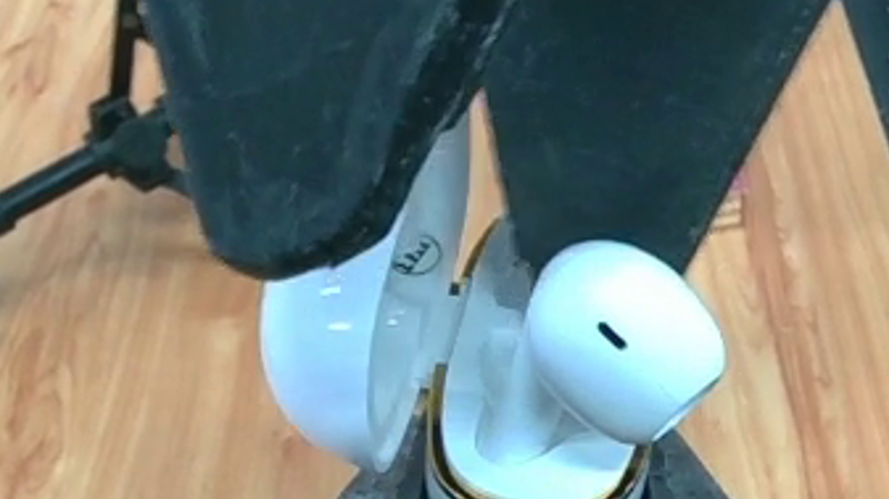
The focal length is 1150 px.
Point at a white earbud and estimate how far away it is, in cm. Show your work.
Position in the image: (610, 365)
Edge pixels: (522, 326), (673, 423)
Span in the image = sqrt((673 - 522)^2 + (423 - 326)^2) = 179 px
Actual span ≈ 1.5 cm
Depth = focal length * actual span / span in the image = 1150 * 1.5 / 179 = 9.6 cm
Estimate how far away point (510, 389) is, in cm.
10.7
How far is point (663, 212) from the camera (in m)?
0.106
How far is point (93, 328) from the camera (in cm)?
48.5
